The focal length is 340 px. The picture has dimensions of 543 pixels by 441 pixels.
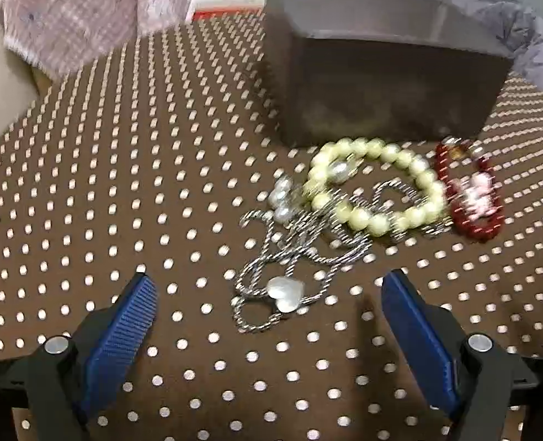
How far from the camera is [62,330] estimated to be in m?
0.11

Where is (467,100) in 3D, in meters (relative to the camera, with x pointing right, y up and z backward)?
(0.117, 0.068, -0.169)

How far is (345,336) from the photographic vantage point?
0.400ft

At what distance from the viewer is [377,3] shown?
16.8cm

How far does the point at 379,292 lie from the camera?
0.438ft

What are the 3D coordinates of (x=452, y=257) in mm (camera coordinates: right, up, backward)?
(85, -19, -145)

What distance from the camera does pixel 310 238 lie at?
0.482 ft

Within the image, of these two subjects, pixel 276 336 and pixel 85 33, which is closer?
pixel 276 336

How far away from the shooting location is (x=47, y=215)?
0.14 m

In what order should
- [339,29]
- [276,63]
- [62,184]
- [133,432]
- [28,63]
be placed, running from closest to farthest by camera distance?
[133,432] < [339,29] < [62,184] < [276,63] < [28,63]

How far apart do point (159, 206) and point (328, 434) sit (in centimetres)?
11.9

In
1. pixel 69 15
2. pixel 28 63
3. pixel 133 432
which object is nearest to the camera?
pixel 133 432

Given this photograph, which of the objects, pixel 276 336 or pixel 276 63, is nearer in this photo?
pixel 276 336

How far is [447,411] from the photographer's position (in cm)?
6.1

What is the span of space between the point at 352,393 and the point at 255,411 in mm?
35

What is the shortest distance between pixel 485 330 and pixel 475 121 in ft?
0.44

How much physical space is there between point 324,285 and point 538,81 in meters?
0.88

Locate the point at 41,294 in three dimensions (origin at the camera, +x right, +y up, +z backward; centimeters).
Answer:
(-9.7, -3.4, -11.8)

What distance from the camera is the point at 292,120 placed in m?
0.17

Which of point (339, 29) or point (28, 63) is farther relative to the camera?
point (28, 63)

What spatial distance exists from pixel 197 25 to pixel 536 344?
346 millimetres

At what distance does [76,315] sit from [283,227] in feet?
0.32

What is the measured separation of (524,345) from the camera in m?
0.12
